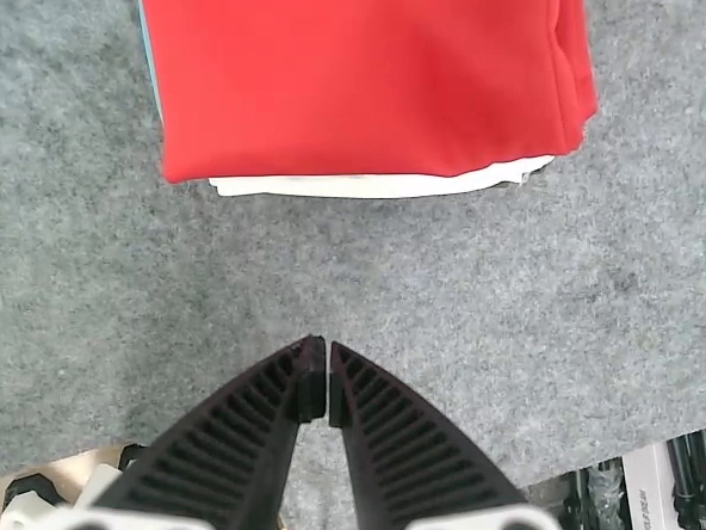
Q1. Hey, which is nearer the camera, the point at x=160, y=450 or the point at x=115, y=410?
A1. I'd say the point at x=160, y=450.

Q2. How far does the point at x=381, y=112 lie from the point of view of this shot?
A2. 178 mm.

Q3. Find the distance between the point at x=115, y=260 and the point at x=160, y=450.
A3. That's roughly 179 mm.

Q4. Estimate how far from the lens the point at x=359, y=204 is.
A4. It's roughly 256 mm from the lens.

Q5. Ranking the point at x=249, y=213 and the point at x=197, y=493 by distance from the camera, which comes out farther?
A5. The point at x=249, y=213 is further away.

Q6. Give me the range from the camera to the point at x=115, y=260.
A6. Close to 247 mm.

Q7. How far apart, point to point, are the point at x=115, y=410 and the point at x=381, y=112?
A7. That's roughly 192 mm.

